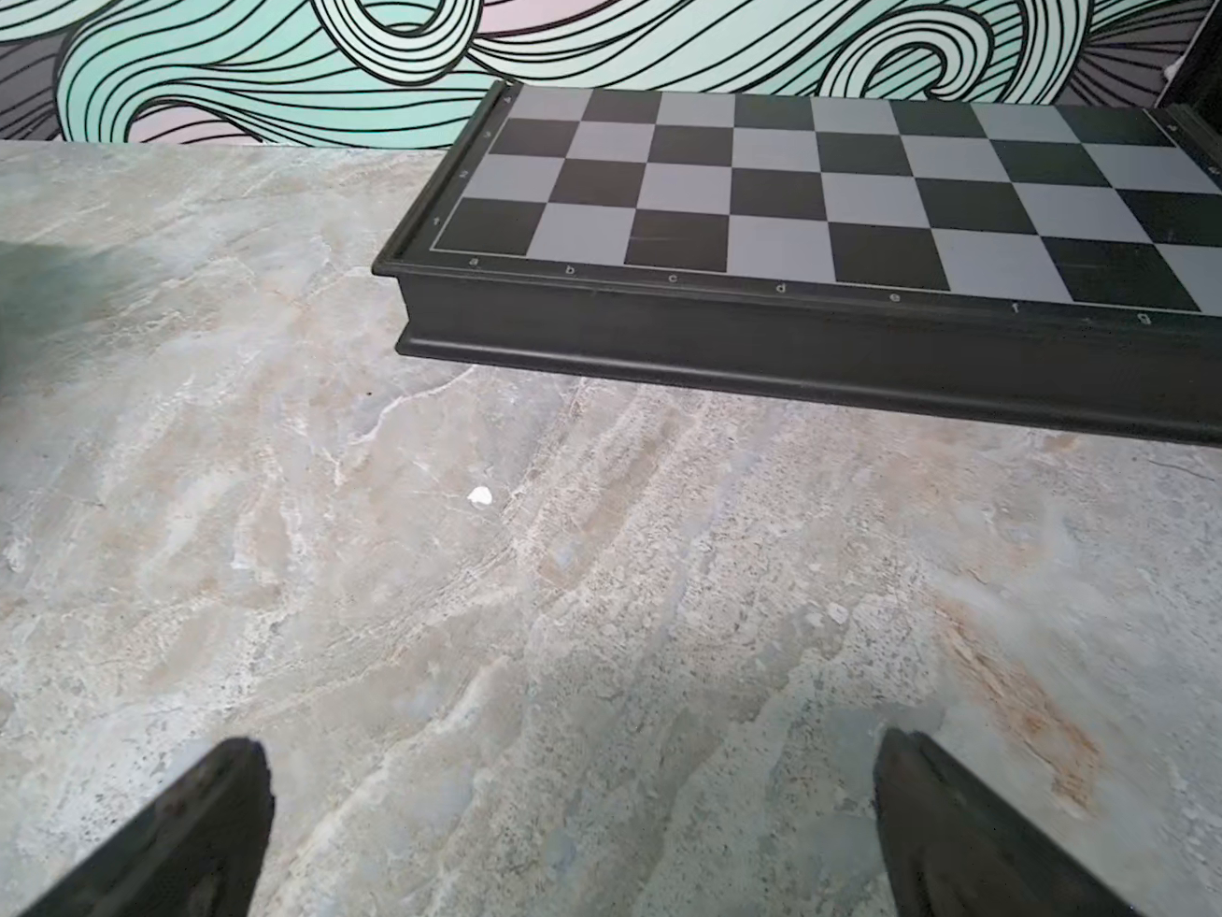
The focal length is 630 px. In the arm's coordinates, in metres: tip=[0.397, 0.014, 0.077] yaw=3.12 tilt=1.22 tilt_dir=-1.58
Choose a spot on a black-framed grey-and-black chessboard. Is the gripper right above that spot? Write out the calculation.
Black-framed grey-and-black chessboard: at (859, 213)
Where the gripper would land: (569, 870)
Error right in the picture ~ 0.125 m
Error up in the picture ~ 0.212 m
Picture right, in the arm's axes = (cos(yaw), sin(yaw)) = (cos(3.12), sin(3.12)) = (-1.000, 0.022)
Picture up, in the arm's axes = (-sin(yaw), cos(yaw)) = (-0.022, -1.000)
Move = error right * picture right + error up * picture up = 0.125 * (-1.000, 0.022) + 0.212 * (-0.022, -1.000) = (-0.130, -0.209) m
Target = tip + move = (0.397, 0.014) + (-0.130, -0.209) = (0.267, -0.195) m
Distance to move = sqrt((-0.130)**2 + (-0.209)**2) = 0.246 m
Lined up (within 0.02 m)? 0.246 >= 0.02, so no
